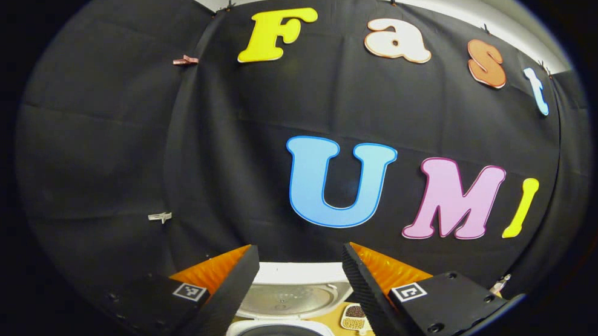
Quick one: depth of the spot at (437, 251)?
485 mm.
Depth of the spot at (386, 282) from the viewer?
82 mm.
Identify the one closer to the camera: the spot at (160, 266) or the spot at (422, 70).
The spot at (422, 70).
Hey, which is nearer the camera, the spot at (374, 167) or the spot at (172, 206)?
The spot at (374, 167).
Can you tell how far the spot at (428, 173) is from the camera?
497 mm.
